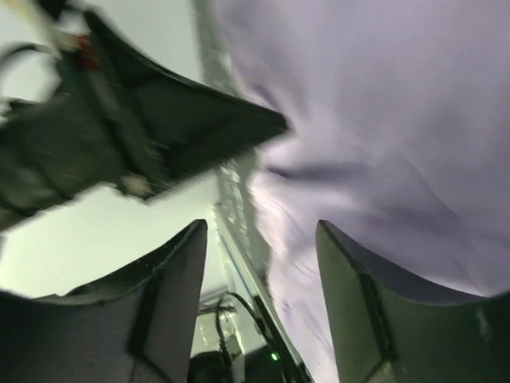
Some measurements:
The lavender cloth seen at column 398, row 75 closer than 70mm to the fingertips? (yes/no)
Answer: No
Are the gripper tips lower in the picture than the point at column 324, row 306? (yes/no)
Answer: No
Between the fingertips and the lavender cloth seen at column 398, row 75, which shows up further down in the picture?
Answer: The fingertips
